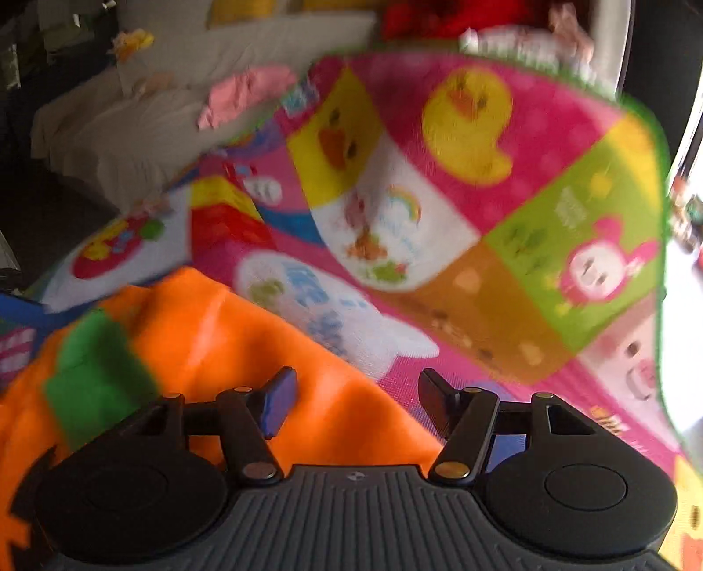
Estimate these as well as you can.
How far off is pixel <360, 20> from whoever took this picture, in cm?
Roughly 75.5 centimeters
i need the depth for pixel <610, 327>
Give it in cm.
Roughly 31.4 centimeters
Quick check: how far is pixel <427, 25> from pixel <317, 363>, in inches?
Roughly 31.8 inches
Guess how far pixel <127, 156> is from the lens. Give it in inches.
Roughly 28.0 inches
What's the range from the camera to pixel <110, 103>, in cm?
Roughly 127.5 centimeters
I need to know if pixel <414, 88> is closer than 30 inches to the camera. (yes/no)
Yes
